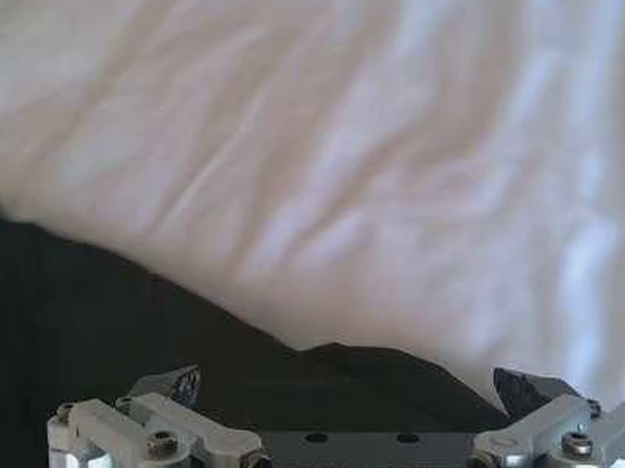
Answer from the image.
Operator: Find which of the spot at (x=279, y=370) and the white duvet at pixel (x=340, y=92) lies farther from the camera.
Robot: The white duvet at pixel (x=340, y=92) is further.
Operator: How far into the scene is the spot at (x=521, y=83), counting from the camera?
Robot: The camera is 35.0 centimeters from the spot at (x=521, y=83).
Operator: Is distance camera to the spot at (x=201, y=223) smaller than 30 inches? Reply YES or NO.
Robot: YES.
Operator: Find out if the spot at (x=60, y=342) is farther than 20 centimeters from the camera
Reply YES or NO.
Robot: YES.
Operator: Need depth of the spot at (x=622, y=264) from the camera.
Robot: 28.5 centimeters.
